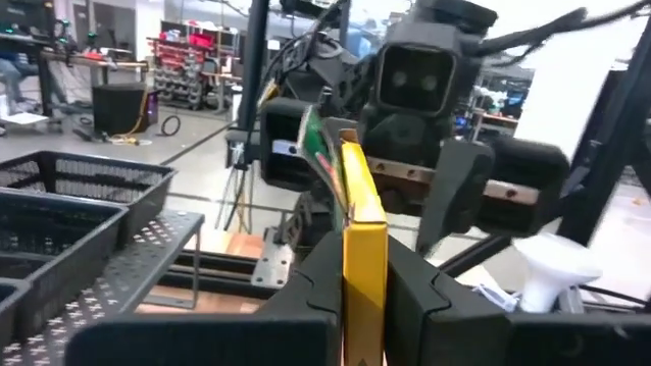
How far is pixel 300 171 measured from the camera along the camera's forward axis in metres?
0.231

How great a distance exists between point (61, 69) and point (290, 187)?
4.740 metres

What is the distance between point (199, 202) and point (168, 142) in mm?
1722

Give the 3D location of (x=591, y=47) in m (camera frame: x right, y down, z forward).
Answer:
(2.547, -1.299, 3.120)

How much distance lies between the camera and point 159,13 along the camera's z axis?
4209 mm

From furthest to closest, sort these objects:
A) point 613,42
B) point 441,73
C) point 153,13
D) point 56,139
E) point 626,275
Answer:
point 153,13
point 56,139
point 613,42
point 626,275
point 441,73

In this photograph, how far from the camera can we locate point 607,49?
3.077 metres

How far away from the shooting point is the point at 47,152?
1.218 feet

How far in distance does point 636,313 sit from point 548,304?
0.300 m

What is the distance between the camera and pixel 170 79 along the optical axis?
448.9 centimetres

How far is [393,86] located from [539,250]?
305 millimetres

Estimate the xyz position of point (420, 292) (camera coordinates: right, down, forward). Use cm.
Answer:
(1.9, 2.2, 6.6)

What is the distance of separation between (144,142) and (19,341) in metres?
4.198

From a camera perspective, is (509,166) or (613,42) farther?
(613,42)

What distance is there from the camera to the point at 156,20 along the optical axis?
4228 mm

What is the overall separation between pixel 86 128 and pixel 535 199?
14.761 ft

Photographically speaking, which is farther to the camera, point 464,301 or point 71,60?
point 71,60

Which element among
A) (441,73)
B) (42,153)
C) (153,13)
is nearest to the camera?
(441,73)

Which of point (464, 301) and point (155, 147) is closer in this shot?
point (464, 301)

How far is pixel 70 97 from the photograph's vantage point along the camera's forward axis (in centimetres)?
381.5

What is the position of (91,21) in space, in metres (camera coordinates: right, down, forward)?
(-2.762, -1.903, 3.902)

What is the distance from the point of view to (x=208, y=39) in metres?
4.410

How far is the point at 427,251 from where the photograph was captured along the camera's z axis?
136 millimetres
